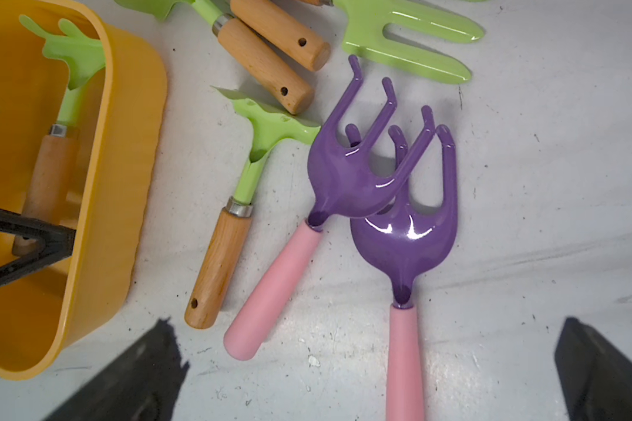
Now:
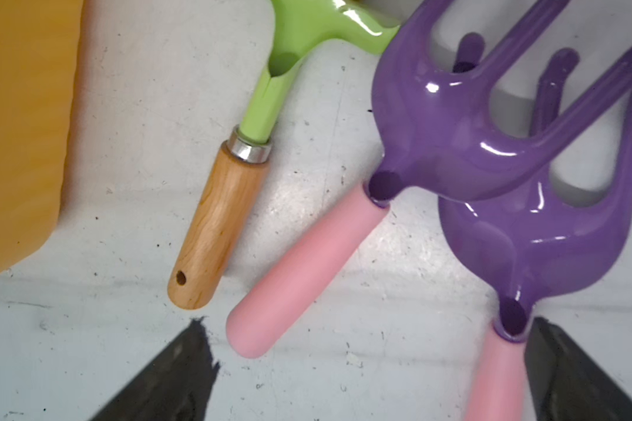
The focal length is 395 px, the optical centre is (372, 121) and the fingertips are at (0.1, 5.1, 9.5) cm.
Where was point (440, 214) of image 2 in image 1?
[352, 233]
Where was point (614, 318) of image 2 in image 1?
[468, 289]
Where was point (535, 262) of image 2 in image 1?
[411, 254]
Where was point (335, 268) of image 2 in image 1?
[294, 280]
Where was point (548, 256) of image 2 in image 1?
[417, 248]
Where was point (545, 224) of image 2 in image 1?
[411, 227]
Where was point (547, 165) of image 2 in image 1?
[406, 192]
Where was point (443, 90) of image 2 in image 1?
[344, 157]
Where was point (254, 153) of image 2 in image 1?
[242, 210]
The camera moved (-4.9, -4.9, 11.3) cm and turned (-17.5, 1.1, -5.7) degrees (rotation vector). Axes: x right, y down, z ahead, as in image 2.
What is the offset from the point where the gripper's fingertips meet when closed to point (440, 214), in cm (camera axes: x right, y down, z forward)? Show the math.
Match in image 1: (352, 233)
Lens distortion: small
Without the rotation = (352, 233) rotated by (17.5, -1.1, 5.7) degrees = (340, 107)
Parallax in y = 107 - 214 = -107 px
Pixels from centre = 107 - 121 = -14 px
Depth = (focal length * move down - pixels from centre * move ahead) / parallax = (395 * (-4.9) - (-14) * 11.3) / (-107) = (-1935.5 - (-158.2)) / (-107) = -1777.3 / (-107) = 16.6 cm
Right of the camera ≈ 2.9 cm
Down from the camera ≈ 3.6 cm
Offset = (right, down, depth) - fingertips = (2.9, 3.6, 16.6) - (0.1, 5.1, 9.5) = (2.8, -1.5, 7.1) cm
Between the fingers? no
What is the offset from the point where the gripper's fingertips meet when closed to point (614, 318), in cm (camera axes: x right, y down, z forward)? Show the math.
Match in image 1: (468, 289)
Lens distortion: small
Without the rotation = (468, 289) rotated by (17.5, -1.1, 5.7) degrees = (443, 167)
Parallax in x = 443 - 614 = -171 px
Pixels from centre = 443 - 372 = 71 px
Depth = (focal length * move right - pixels from centre * move ahead) / parallax = (395 * (-4.9) - 71 * 11.3) / (-171) = (-1935.5 - 802.3) / (-171) = -2737.8 / (-171) = 16.0 cm
Right of the camera ≈ 9.8 cm
Down from the camera ≈ 7.5 cm
Offset = (right, down, depth) - fingertips = (9.8, 7.5, 16.0) - (0.1, 5.1, 9.5) = (9.7, 2.4, 6.5) cm
Between the fingers? no
